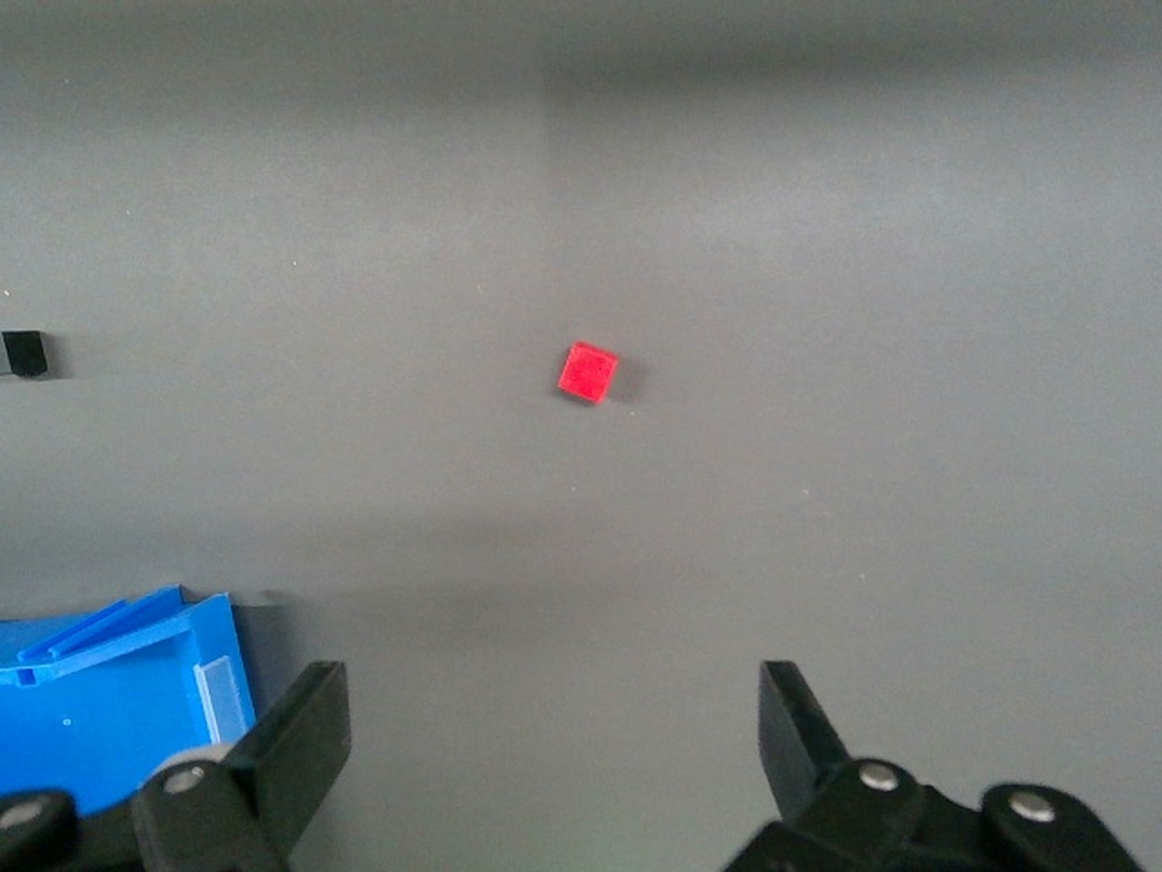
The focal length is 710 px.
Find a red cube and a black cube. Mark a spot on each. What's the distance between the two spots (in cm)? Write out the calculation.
Red cube: pixel (587, 371), depth ≈ 54.7 cm
Black cube: pixel (22, 353), depth ≈ 58.6 cm
Gap across the image ≈ 47.6 cm
Depth gap = 58.6 − 54.7 = 3.9 cm
Distance = √(gap across the image² + depth gap²) = √(47.6² + 3.9²) = 47.8 cm
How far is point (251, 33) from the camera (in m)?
0.535
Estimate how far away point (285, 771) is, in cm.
12.1
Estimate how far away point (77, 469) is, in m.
0.613
